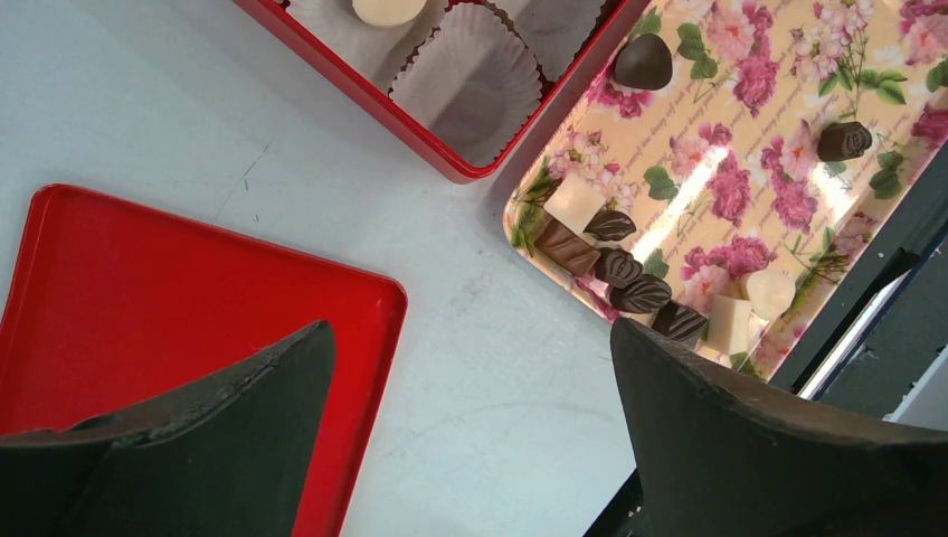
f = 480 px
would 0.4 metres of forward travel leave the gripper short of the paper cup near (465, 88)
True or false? false
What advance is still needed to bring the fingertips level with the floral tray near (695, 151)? The forward distance from the fingertips along the gripper's axis to the floral tray is 0.167 metres.
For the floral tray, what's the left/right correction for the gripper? Measured sideways from the fingers, the position of the floral tray is 0.141 metres right.
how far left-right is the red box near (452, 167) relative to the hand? Measured left/right from the fingertips, the red box near (452, 167) sits 0.009 metres left.
